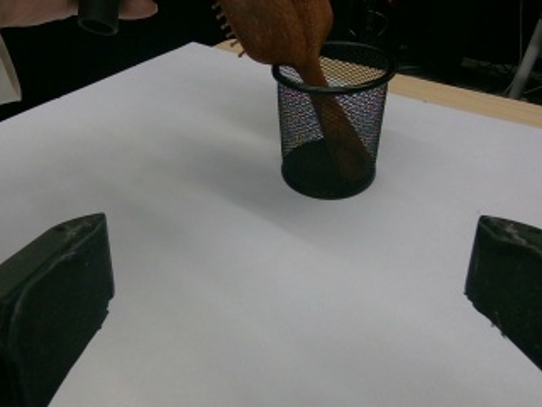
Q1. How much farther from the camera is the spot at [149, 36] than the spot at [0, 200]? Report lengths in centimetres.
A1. 48.9 centimetres

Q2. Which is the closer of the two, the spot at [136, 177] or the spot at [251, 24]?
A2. the spot at [251, 24]

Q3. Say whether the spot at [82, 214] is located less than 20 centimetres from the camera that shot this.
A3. no

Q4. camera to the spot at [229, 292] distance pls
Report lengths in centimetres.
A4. 24.1 centimetres

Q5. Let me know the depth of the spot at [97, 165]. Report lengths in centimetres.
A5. 36.1 centimetres

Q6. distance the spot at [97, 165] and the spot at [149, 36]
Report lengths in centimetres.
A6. 57.4 centimetres

